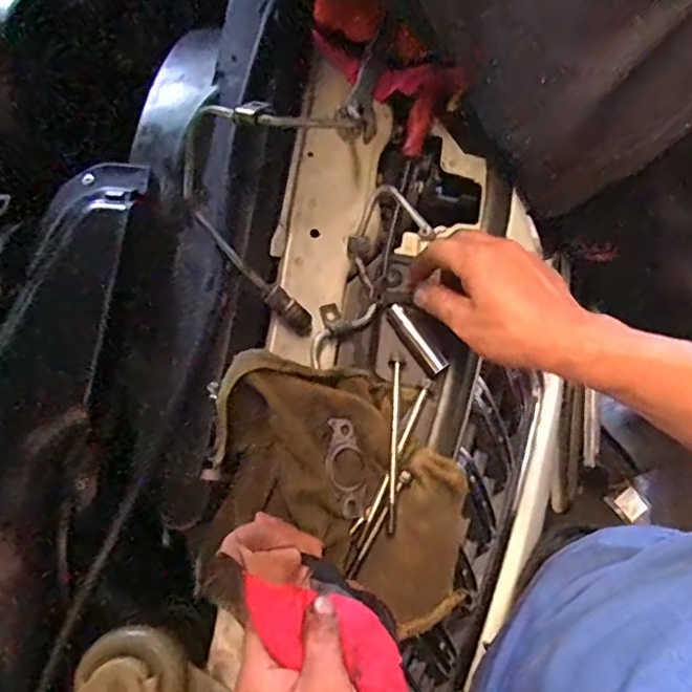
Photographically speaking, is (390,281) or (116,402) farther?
(390,281)

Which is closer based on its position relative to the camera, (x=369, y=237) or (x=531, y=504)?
(x=369, y=237)

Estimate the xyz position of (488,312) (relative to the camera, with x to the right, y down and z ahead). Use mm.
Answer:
(95, -22, 425)

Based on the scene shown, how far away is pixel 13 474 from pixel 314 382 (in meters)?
0.217

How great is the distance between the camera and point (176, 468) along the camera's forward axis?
1.483 feet

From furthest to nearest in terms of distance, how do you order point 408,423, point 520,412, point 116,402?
point 520,412 > point 408,423 > point 116,402

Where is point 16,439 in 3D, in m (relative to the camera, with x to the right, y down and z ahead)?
(-0.228, 0.065, 0.440)

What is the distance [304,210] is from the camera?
517 mm

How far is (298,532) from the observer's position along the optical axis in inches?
17.28

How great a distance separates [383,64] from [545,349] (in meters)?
0.297

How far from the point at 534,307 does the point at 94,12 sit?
44.3cm

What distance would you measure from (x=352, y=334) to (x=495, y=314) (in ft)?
0.400

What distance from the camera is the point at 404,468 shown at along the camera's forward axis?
48.7cm

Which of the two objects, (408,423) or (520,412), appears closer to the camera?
(408,423)

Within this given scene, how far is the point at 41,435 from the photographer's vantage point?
1.461 feet

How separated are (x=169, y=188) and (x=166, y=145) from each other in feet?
0.129

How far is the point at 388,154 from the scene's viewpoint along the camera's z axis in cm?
56.3

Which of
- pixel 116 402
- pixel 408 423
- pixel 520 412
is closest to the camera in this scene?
pixel 116 402

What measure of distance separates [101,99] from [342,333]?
0.992ft

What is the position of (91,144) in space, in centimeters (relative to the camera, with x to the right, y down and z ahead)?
(-22.1, -17.5, 55.3)

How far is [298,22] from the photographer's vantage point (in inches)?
21.30

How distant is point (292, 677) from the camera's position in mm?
359

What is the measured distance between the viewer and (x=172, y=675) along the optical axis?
1.377 ft
